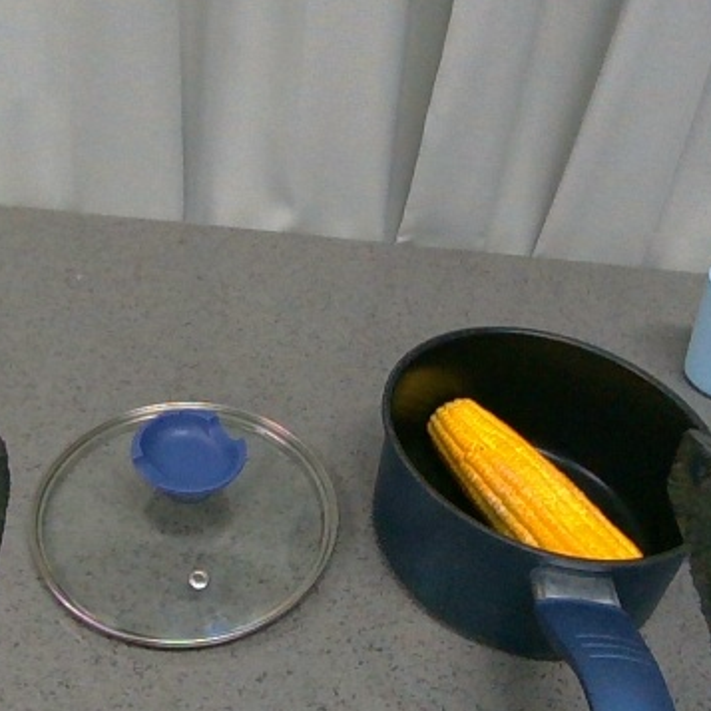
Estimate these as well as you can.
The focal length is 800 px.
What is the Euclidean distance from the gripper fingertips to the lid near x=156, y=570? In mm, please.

341 millimetres

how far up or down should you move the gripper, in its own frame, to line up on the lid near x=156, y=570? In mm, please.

down by 259 millimetres

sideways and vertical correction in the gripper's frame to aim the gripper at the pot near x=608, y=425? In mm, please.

right by 193 millimetres; down by 221 millimetres

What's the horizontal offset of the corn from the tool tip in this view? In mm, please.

right by 120 millimetres

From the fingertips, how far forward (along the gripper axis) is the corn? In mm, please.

218 millimetres

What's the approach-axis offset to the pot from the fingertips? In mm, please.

285 millimetres

